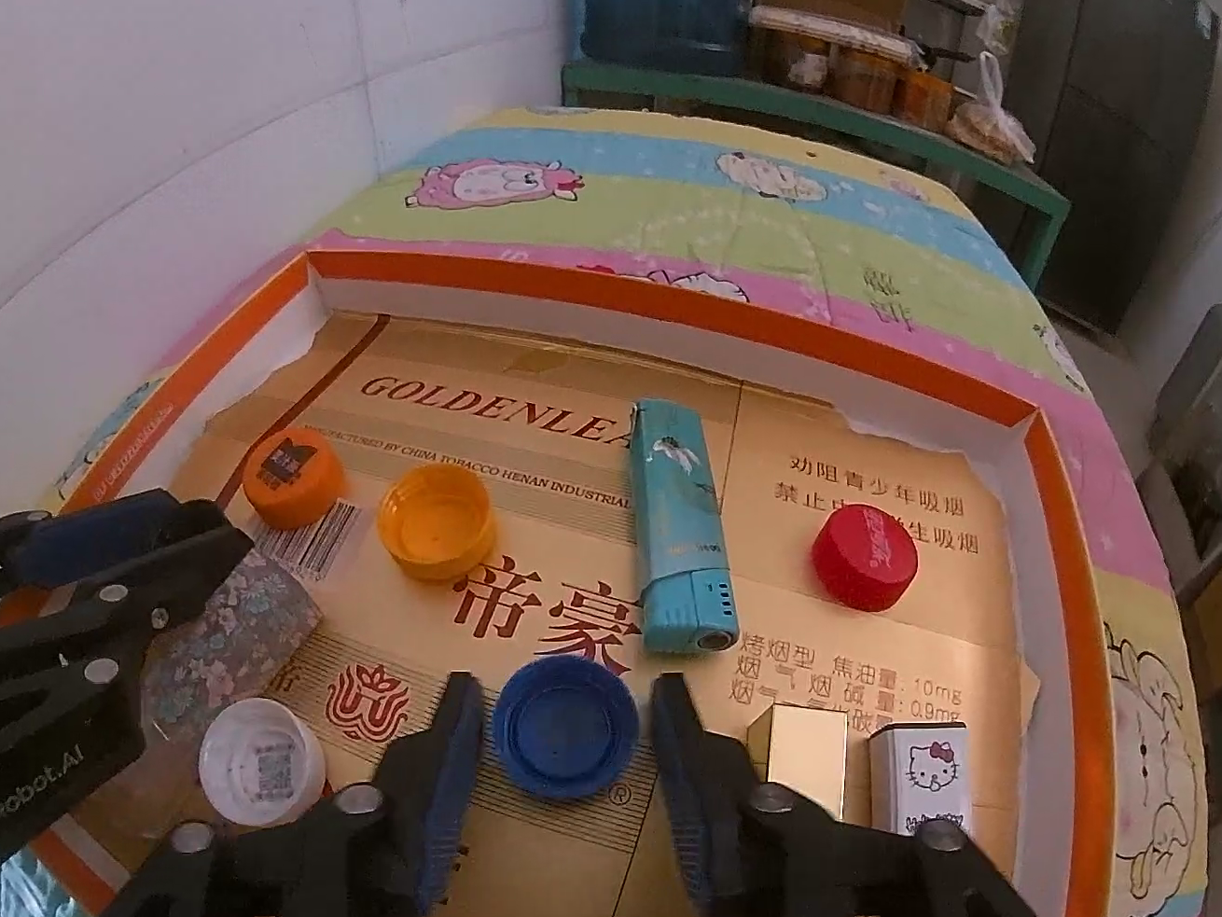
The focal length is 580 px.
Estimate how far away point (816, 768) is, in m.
0.10
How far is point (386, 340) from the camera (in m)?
0.21
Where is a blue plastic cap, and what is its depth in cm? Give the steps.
Position in the image: (562, 715)
Edges: (492, 727), (638, 727)
Size in the image = 638 - 492 = 146 px
Physical size ≈ 3.0 cm
Depth = focal length × physical size / size in the image = 580 × 3.0 / 146 = 11.9 cm
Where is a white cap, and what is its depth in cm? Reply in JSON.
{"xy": [262, 766], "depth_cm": 11.0}
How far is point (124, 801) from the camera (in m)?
0.10
